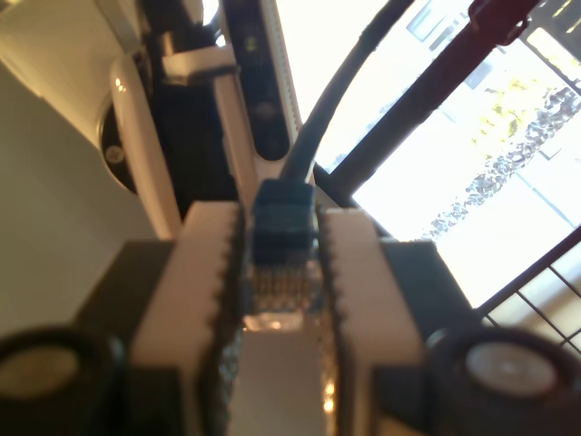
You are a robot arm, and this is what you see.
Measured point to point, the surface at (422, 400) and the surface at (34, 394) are 4.5 cm apart.
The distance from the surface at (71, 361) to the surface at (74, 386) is 0.5 cm.
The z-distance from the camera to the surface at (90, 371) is 6.5 cm.
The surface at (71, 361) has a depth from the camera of 6.7 cm.
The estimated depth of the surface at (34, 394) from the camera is 6.2 cm.
